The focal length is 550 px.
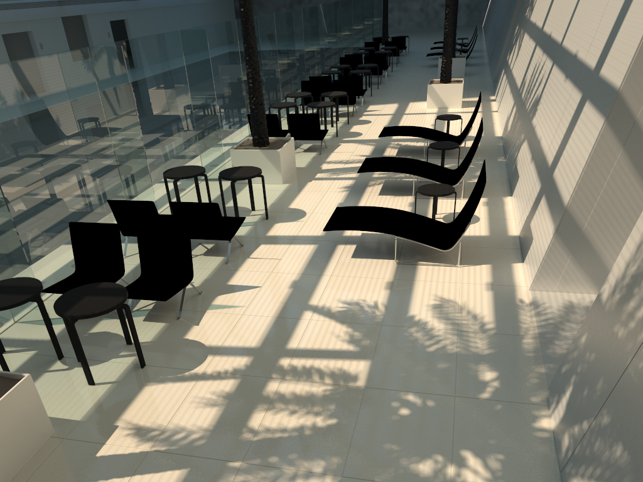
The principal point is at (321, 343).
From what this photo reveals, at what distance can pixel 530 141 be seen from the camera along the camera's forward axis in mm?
9005

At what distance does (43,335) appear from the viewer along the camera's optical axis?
626 centimetres

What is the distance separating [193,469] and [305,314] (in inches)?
100

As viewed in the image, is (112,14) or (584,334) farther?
(112,14)

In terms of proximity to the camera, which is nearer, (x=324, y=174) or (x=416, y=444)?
(x=416, y=444)

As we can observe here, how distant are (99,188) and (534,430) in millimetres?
6659

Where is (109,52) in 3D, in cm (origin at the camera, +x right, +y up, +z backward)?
(-285, 391, -736)

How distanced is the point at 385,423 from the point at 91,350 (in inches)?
132

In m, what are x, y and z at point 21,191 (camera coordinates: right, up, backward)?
(-3.54, 1.79, -6.46)

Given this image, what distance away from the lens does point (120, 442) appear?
468 centimetres

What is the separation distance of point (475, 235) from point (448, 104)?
31.3 feet

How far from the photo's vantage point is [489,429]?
15.0 ft

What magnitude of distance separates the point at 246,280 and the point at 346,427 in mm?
3155

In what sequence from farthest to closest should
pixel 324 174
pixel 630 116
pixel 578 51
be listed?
pixel 324 174 → pixel 578 51 → pixel 630 116

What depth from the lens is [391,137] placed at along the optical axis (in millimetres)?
13345

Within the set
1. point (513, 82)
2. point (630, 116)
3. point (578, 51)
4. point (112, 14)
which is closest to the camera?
point (630, 116)

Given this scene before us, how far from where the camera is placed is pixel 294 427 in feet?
15.5

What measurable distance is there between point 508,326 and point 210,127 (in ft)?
24.1

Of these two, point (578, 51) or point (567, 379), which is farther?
point (578, 51)

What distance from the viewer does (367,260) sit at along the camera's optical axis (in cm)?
749

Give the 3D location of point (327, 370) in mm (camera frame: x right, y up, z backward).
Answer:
(59, -274, -5407)

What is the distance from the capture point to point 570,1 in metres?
8.89

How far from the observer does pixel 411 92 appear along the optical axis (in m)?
18.5
